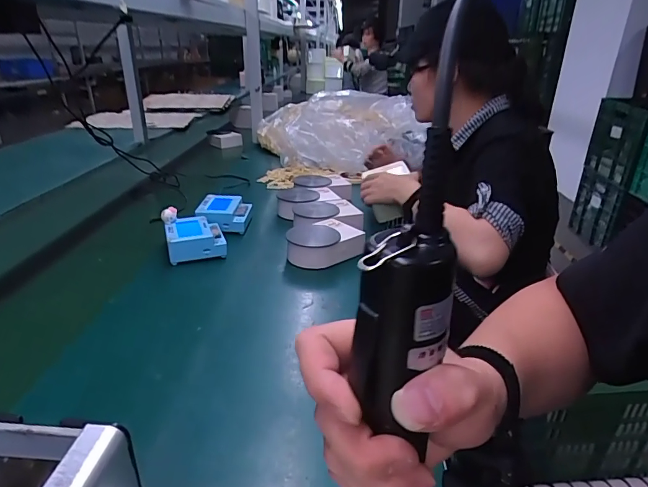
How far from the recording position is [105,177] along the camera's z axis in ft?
3.94

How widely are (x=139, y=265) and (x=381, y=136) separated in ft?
2.77

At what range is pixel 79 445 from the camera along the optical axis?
0.24m

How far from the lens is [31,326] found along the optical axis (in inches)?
23.84

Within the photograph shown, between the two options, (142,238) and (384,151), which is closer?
(142,238)

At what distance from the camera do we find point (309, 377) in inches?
7.59

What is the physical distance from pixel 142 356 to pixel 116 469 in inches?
9.74

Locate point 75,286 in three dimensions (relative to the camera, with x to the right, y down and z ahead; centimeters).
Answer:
(-40.8, 7.0, 69.2)

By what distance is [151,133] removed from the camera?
6.309ft

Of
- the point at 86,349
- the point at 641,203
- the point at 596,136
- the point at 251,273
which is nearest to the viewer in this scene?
the point at 86,349

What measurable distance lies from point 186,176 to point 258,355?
0.81 meters

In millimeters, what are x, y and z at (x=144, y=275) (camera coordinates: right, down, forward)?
(-301, 54, 706)

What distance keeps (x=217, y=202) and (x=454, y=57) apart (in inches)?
21.42

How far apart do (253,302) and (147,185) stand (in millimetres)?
609

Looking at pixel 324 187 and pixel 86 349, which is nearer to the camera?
pixel 86 349

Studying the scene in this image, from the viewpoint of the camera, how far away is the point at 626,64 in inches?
81.70

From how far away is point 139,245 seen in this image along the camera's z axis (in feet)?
2.63

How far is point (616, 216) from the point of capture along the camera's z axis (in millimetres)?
2111

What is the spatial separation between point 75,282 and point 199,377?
352mm

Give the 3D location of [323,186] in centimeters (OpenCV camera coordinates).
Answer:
(-0.2, -13.8, 100.7)

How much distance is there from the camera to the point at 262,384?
48.7cm

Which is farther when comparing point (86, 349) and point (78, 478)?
point (86, 349)

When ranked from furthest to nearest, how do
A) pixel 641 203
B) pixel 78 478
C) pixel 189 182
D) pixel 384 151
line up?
pixel 641 203 → pixel 189 182 → pixel 384 151 → pixel 78 478
